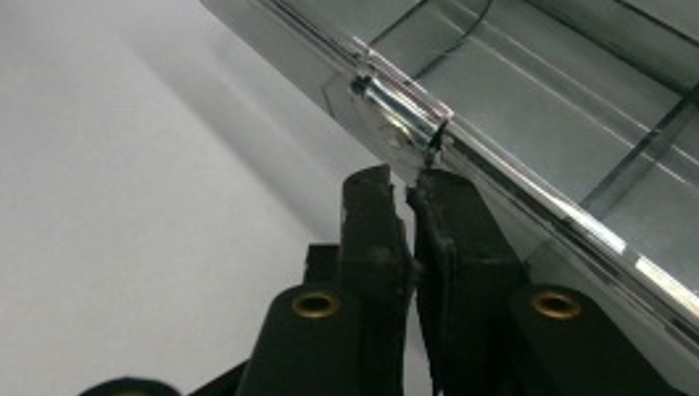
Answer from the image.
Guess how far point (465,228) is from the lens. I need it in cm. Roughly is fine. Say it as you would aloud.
Eight centimetres.

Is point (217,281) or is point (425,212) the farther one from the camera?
Point (217,281).

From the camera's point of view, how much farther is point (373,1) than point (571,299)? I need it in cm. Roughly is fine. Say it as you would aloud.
Ten centimetres.

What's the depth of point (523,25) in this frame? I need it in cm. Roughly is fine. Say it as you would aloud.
Sixteen centimetres.

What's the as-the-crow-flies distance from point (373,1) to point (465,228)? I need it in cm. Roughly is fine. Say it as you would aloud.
Eleven centimetres.

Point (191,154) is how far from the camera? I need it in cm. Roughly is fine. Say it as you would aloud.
Sixteen centimetres.

